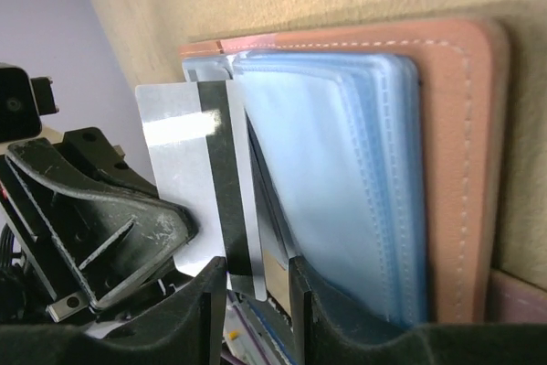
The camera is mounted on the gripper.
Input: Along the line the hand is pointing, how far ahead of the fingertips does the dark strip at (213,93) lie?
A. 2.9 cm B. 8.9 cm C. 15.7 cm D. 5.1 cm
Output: A. 2.9 cm
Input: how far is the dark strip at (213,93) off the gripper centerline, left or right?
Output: left by 1.5 cm
